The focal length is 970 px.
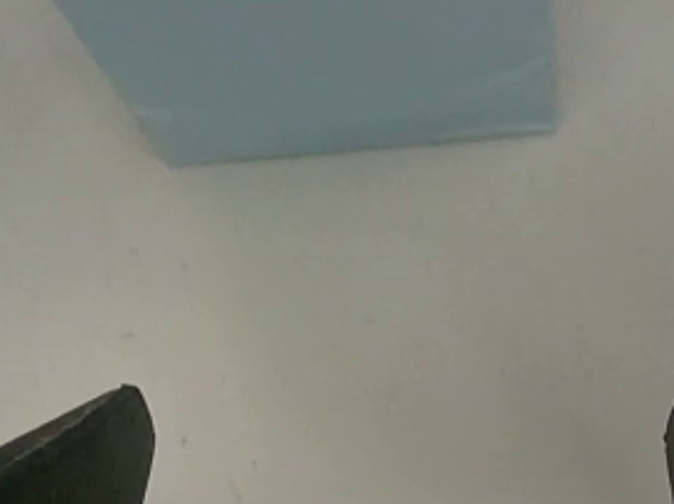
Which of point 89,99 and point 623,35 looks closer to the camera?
point 623,35

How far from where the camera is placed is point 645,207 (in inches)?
18.14

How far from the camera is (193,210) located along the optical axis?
20.61 inches

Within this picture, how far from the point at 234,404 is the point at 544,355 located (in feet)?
0.485

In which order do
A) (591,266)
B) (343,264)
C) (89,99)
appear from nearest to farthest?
(591,266), (343,264), (89,99)

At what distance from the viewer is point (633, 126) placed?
485 millimetres

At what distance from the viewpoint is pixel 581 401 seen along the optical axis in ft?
1.382

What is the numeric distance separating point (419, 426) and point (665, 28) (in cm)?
25.6

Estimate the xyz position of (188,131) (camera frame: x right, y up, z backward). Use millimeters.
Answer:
(-74, 61, -507)

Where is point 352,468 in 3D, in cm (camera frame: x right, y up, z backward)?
(0.8, -9.8, -43.2)

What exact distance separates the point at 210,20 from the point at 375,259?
0.137 meters

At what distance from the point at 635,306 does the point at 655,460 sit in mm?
75

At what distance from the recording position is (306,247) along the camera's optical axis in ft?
1.625

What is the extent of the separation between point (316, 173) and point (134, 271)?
107 mm

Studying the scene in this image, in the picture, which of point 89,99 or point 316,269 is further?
point 89,99

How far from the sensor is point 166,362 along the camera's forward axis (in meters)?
0.482

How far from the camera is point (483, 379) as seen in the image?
0.438m

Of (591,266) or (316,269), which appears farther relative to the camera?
(316,269)

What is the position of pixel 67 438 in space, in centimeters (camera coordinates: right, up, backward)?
(-3.3, -2.3, -12.2)

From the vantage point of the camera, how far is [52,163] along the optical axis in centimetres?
56.1

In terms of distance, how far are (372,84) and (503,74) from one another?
61 millimetres

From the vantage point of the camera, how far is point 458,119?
479 millimetres

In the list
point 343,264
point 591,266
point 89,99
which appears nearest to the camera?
point 591,266
